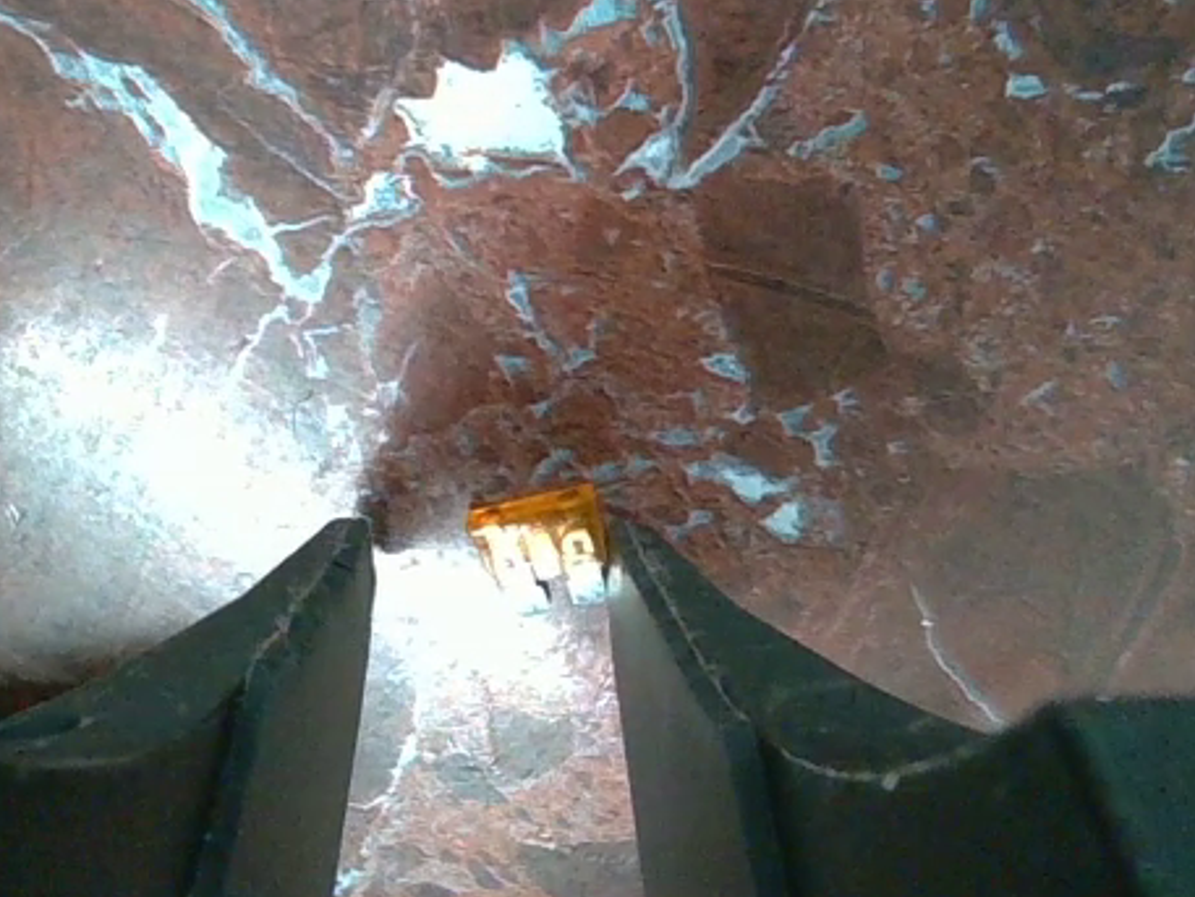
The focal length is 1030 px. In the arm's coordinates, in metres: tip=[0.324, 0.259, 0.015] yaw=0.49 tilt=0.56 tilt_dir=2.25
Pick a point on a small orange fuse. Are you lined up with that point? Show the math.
Small orange fuse: at (537, 547)
Spot straight below the gripper: (460, 529)
Gap right in the image ≈ 0.011 m
Gap up in the image ≈ 0.000 m
Image right, in the arm's axes = (cos(yaw), sin(yaw)) = (cos(0.49), sin(0.49)) = (0.882, 0.471)
Image up, in the arm's axes = (-sin(yaw), cos(yaw)) = (-0.471, 0.882)
Move = gap right * image right + gap up * image up = 0.011 * (0.882, 0.471) + 0.000 * (-0.471, 0.882) = (0.010, 0.005) m
Target = tip + move = (0.324, 0.259) + (0.010, 0.005) = (0.334, 0.264) m
Length of the move = sqrt(0.010^2 + 0.005^2) = 0.011 m
Lined up (within 0.02 m)? 0.011 < 0.02, so yes
